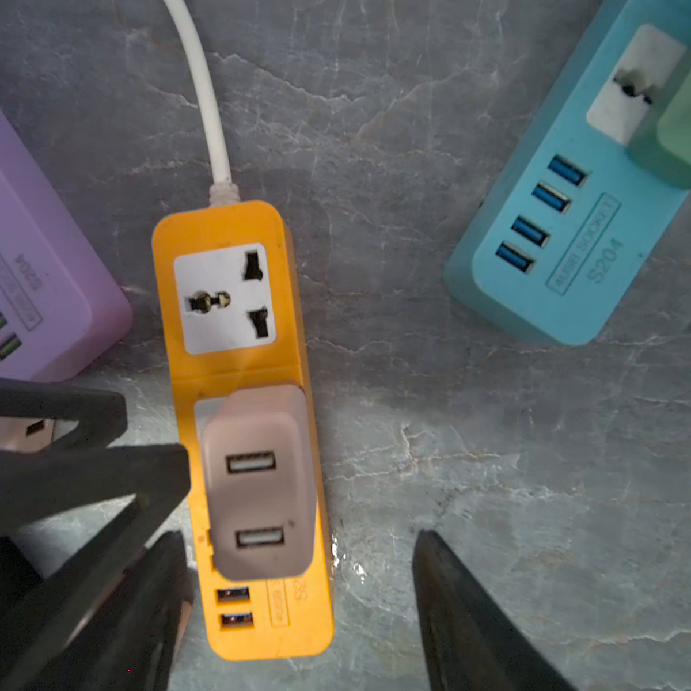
If you spun the picture half a turn, which of the plug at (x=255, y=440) or the orange power strip would sit lower in the frame?
the plug
When a scanner sweeps this picture from top to bottom, does it reach the orange power strip earlier than the plug?
no
If the camera's far clipping plane were pulled steadily inward, which of the orange power strip or the plug would get clipped first?
the orange power strip
In a depth map coloured red for near and blue for far, would the plug be bluer than the orange power strip?
no
